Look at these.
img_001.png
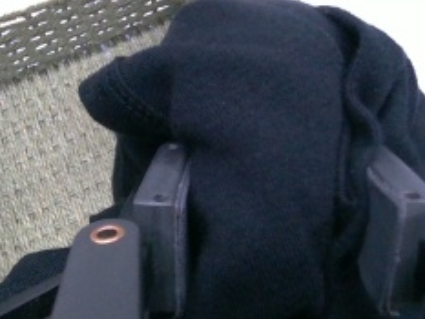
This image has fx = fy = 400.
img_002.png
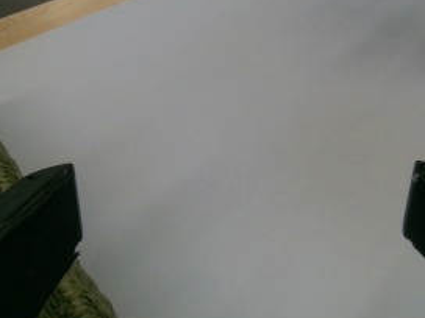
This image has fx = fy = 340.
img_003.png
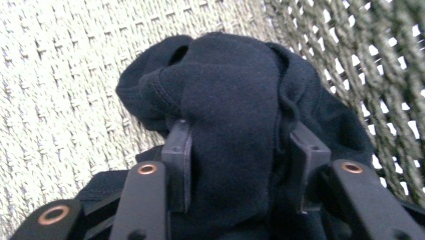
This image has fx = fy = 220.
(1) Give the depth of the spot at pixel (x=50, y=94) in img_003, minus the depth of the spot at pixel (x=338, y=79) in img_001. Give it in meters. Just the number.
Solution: 0.070
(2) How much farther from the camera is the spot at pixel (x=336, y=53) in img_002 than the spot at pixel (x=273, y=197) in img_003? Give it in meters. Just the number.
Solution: 0.320
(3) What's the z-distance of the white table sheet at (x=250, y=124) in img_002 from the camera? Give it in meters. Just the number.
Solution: 0.325
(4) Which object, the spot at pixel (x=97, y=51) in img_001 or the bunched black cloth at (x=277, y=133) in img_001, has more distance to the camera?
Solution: spot at pixel (x=97, y=51) in img_001
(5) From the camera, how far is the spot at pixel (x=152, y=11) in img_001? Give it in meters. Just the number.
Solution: 0.389
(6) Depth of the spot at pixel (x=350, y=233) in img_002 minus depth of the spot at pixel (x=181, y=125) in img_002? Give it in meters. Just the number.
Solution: -0.053
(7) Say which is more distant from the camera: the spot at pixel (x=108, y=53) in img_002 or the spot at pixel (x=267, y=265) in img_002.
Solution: spot at pixel (x=108, y=53) in img_002
